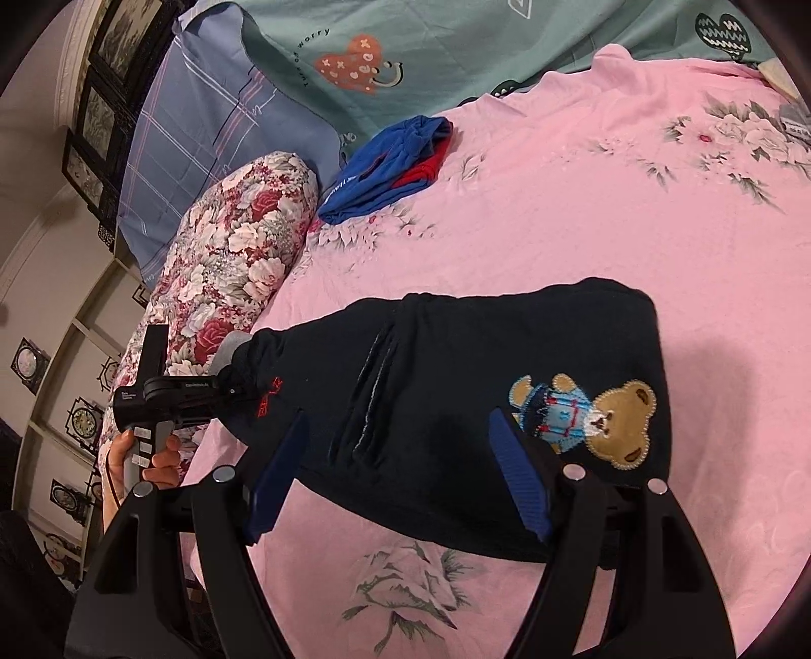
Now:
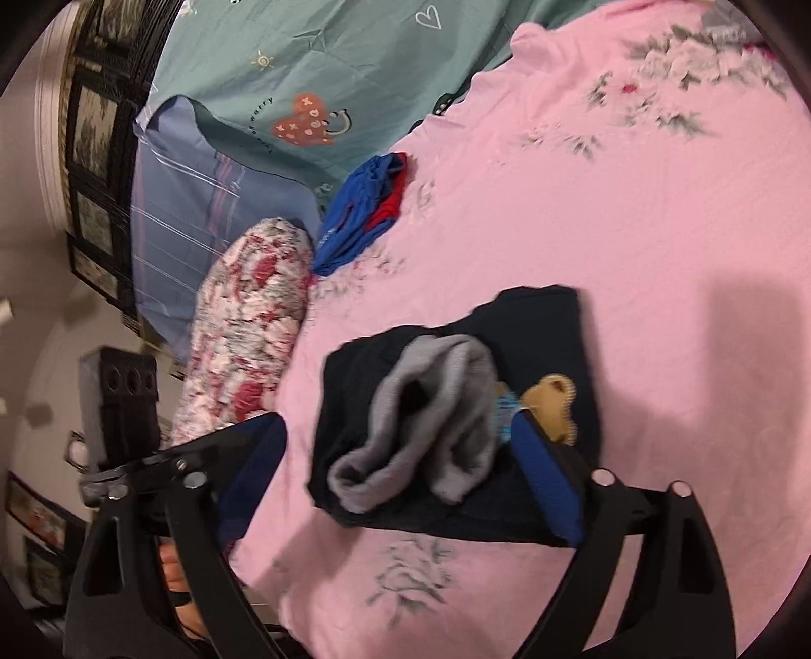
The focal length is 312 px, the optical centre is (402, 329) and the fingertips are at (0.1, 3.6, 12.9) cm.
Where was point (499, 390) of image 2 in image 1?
[564, 385]
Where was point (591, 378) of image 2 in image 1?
[668, 394]
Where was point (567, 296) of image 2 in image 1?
[649, 304]
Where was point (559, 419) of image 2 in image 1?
[636, 432]
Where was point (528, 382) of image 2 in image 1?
[607, 384]
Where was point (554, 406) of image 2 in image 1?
[633, 416]
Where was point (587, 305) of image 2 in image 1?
[656, 321]
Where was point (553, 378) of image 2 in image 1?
[639, 385]
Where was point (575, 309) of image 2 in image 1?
[655, 321]
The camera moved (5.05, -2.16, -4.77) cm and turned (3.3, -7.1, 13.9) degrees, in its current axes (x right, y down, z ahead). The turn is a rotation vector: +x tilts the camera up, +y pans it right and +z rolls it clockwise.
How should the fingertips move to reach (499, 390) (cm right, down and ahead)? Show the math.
In image 1: (564, 385)
Lens distortion: too large to triangulate
Depth ≈ 16.9 cm
Right of the camera ≈ 5.5 cm
Down from the camera ≈ 3.5 cm
From the fingertips = (right, down, depth) - fingertips = (5.5, 3.5, 16.9) - (0.1, 3.6, 12.9) = (5.4, -0.1, 4.0) cm
Is that point where the fingertips would close? no
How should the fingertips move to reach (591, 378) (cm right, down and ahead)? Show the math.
In image 1: (668, 394)
Lens distortion: too large to triangulate
Depth ≈ 13.9 cm
Right of the camera ≈ 9.8 cm
Down from the camera ≈ 2.5 cm
From the fingertips = (right, down, depth) - fingertips = (9.8, 2.5, 13.9) - (0.1, 3.6, 12.9) = (9.7, -1.1, 1.0) cm
Is that point where the fingertips would close? no
